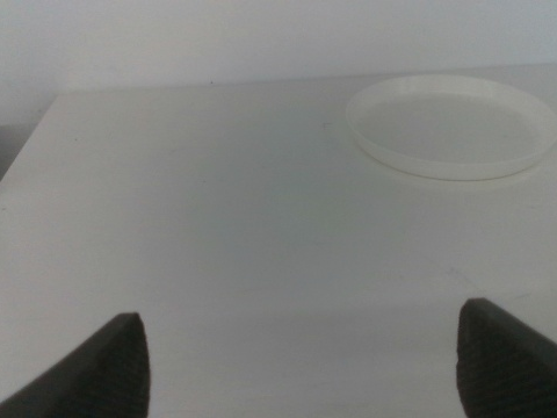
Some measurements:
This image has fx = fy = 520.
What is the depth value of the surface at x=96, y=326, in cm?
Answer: about 31.7 centimetres
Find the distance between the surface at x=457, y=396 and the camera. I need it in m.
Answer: about 0.265 metres
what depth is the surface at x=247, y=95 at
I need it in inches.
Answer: about 23.6 inches
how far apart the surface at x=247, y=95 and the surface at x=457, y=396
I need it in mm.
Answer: about 421 millimetres
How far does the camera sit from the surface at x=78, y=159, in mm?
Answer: about 491 millimetres
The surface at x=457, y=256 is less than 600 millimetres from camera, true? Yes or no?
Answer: yes
